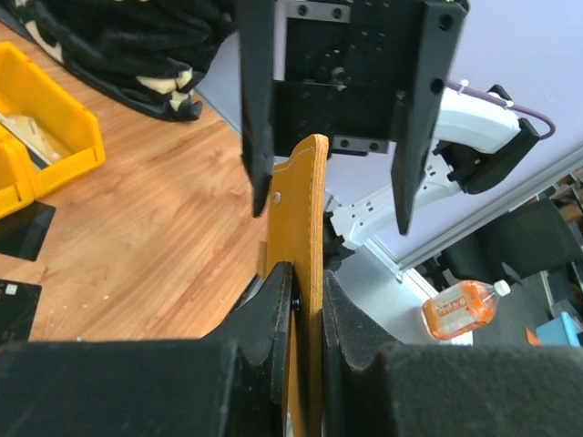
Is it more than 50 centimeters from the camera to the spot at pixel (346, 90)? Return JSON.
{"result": false}
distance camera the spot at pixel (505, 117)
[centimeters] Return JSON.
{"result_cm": 45.2}
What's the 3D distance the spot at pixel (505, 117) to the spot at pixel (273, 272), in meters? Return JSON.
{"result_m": 0.437}
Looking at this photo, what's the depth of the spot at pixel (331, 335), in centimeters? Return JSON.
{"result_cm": 8.2}
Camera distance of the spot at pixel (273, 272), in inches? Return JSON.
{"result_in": 5.0}
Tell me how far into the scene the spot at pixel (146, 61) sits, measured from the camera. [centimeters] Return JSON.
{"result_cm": 67.3}
